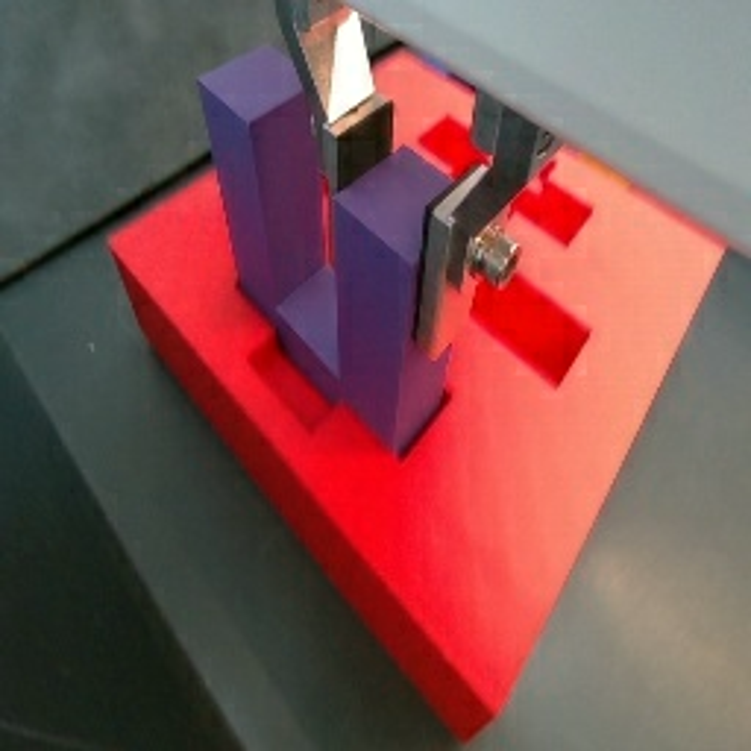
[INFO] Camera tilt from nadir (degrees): 39 degrees
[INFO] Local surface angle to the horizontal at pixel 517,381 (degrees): 0 degrees
